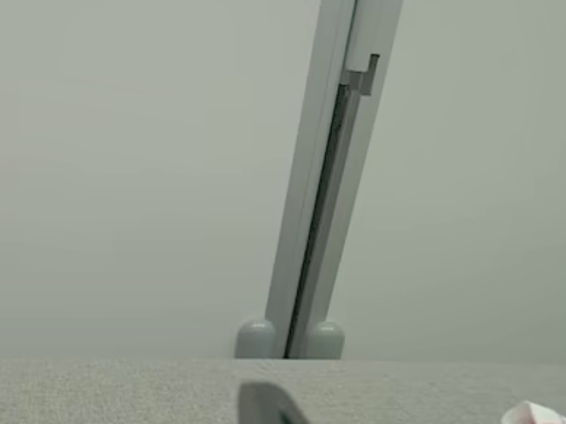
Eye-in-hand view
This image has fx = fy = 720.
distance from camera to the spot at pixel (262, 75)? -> ~686 millimetres
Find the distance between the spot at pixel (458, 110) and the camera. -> ~748 millimetres
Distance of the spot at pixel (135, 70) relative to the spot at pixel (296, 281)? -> ~269 millimetres
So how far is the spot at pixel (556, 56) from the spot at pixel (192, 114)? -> ~333 millimetres
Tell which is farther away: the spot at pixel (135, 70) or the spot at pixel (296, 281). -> the spot at pixel (296, 281)
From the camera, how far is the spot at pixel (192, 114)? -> ~679 millimetres
